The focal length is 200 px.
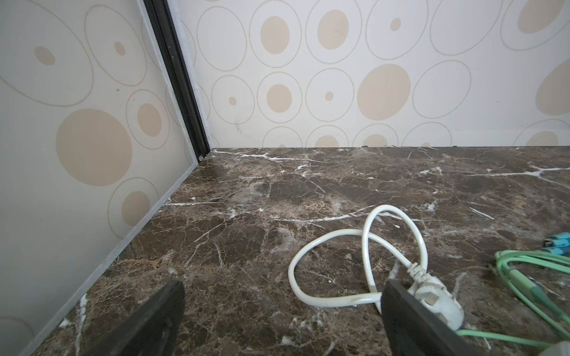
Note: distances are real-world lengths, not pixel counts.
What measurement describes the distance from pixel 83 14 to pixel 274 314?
1.418 ft

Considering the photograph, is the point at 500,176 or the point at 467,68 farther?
the point at 467,68

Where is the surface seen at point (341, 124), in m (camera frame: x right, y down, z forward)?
(0.139, -0.115, 0.465)

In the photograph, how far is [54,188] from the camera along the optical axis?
243 mm

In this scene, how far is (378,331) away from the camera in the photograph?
6.84 inches

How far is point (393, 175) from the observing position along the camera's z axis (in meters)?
0.350

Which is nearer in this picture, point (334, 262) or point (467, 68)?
point (334, 262)

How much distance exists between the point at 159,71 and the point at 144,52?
0.134 feet

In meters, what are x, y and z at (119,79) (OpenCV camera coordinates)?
(-0.266, -0.150, 0.324)

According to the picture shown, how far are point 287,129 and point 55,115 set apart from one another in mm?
381

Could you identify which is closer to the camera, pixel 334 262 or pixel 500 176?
pixel 334 262

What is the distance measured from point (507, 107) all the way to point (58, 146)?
76.0cm

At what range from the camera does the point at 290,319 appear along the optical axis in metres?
0.186

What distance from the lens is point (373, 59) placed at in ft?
1.294

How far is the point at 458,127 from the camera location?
1.430 ft

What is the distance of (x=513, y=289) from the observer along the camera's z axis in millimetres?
184

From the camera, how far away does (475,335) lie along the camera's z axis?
16.6 centimetres

